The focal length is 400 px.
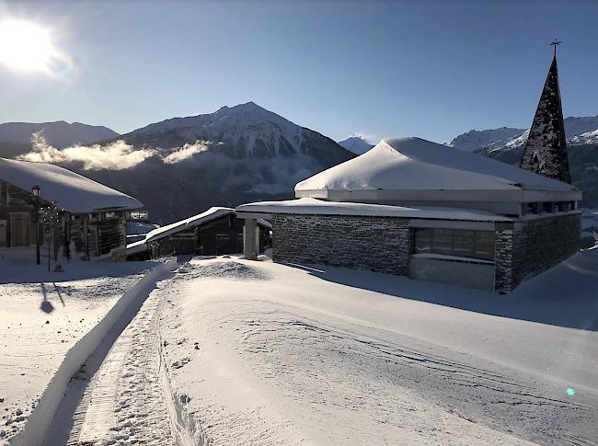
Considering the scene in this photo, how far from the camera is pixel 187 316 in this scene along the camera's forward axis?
29.3 feet

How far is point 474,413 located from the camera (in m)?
5.45

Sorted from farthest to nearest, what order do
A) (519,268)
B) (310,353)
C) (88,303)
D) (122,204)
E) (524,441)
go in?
(122,204)
(519,268)
(88,303)
(310,353)
(524,441)

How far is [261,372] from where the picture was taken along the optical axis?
5.75 m

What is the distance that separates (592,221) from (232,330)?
6120 cm

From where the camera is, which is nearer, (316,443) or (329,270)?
(316,443)

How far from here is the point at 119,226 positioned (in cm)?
2309

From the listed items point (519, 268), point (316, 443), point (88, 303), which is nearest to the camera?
point (316, 443)

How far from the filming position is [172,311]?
9695mm

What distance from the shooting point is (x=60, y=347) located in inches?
265

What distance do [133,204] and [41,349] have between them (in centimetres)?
1842

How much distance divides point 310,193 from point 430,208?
6.15 meters

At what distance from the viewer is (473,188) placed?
13750mm

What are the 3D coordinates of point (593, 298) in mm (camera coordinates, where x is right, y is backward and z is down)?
(9161, -12320, 2344)

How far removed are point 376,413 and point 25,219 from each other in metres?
19.2

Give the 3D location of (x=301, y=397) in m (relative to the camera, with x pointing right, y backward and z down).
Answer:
(0.03, -5.00, 2.20)

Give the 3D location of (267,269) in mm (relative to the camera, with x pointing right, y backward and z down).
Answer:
(-1166, -14562, 1723)

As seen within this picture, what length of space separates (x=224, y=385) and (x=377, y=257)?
941 cm

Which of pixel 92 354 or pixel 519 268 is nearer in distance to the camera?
pixel 92 354

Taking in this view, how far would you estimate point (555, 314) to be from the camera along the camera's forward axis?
10.4 m

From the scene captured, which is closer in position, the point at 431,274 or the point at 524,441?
the point at 524,441

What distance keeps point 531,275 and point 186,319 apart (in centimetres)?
1190

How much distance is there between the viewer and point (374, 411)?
4840 millimetres
